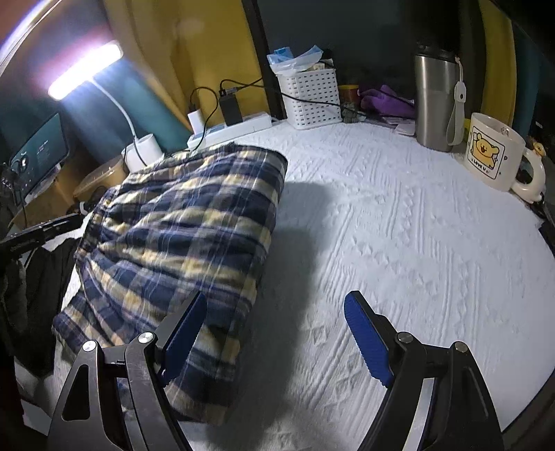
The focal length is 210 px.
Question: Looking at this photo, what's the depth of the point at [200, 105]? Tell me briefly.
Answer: The camera is 39.8 centimetres from the point at [200, 105].

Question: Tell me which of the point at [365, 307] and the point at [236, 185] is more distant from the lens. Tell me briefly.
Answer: The more distant is the point at [236, 185].

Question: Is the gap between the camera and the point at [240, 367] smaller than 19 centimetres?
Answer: yes

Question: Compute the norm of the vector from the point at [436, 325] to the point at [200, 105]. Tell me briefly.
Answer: About 54.1 centimetres, straight-line.

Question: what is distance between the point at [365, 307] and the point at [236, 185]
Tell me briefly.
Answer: They're about 13.6 centimetres apart.

